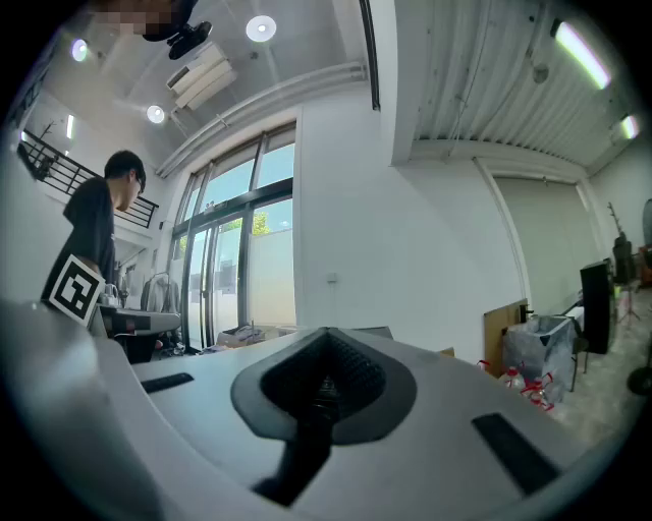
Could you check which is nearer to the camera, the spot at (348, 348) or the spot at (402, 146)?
The spot at (348, 348)

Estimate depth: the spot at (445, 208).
1.27 meters

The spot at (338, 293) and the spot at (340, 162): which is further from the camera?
The spot at (340, 162)

